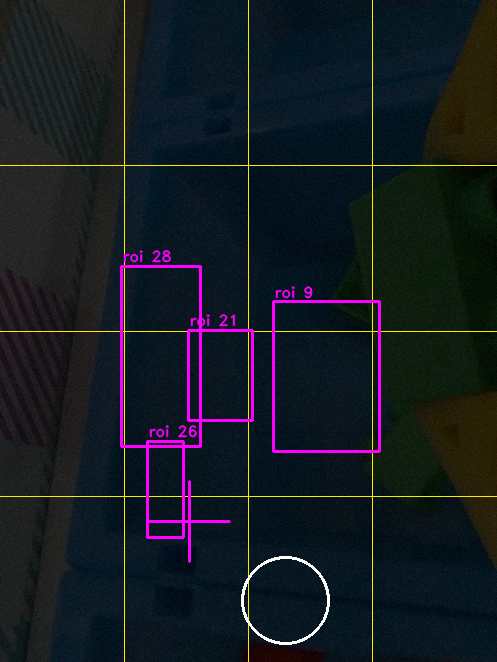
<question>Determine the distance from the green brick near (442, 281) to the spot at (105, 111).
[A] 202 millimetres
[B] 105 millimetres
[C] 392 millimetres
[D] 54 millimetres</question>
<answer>[C] 392 millimetres</answer>
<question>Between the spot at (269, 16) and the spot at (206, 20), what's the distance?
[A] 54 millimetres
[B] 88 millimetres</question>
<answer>[B] 88 millimetres</answer>
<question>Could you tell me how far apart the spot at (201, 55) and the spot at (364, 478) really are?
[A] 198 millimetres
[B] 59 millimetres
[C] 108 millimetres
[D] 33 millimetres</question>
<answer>[A] 198 millimetres</answer>
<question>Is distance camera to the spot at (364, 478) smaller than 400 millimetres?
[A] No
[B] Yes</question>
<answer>[B] Yes</answer>
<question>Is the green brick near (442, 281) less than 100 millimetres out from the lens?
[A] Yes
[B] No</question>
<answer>[A] Yes</answer>
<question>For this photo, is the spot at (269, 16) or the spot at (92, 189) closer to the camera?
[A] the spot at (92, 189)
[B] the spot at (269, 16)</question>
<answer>[B] the spot at (269, 16)</answer>
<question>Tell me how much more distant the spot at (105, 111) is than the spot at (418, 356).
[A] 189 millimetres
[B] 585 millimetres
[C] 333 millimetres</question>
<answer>[C] 333 millimetres</answer>
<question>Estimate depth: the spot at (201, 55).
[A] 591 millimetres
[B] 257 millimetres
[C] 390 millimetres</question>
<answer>[B] 257 millimetres</answer>
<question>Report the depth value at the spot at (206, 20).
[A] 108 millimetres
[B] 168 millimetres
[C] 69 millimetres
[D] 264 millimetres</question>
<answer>[D] 264 millimetres</answer>
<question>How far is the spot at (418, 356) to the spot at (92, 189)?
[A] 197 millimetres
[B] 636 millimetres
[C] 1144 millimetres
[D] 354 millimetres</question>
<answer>[D] 354 millimetres</answer>
